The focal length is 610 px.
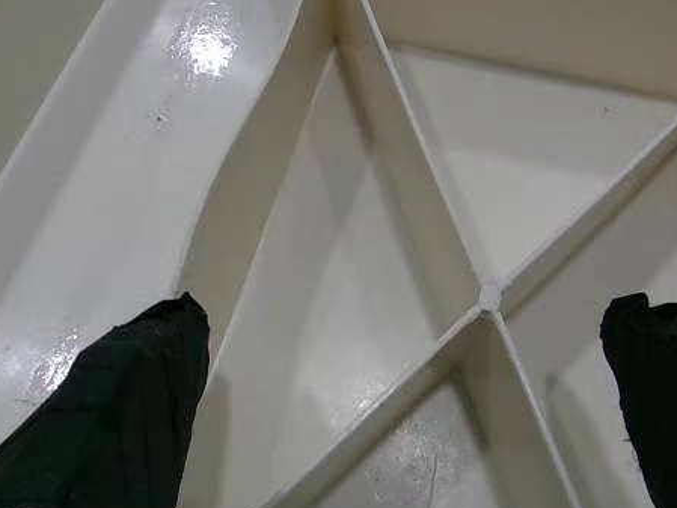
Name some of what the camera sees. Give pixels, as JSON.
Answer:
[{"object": "diagonal ribs", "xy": [481, 297]}]

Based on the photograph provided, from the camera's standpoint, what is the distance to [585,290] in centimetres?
15.1

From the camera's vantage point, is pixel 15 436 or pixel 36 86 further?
pixel 36 86

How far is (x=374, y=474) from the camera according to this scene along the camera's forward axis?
132mm

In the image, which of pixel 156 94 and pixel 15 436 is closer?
pixel 15 436

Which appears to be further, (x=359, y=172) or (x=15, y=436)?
(x=359, y=172)

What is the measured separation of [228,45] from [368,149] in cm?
5.8

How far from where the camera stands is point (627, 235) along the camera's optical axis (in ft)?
0.516

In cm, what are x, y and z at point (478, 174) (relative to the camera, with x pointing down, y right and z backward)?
(-2.2, 3.9, -16.7)

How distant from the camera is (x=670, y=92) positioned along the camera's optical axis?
0.172m

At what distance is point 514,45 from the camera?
17.4 cm

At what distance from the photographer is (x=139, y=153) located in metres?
0.174

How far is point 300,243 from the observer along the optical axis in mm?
162

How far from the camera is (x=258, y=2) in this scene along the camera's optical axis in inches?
7.67

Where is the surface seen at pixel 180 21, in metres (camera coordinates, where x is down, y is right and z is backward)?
(-0.073, -0.050, -0.194)

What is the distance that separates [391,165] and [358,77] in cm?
3.1

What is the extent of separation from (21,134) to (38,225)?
0.031m

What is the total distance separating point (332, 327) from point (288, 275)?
0.019 meters
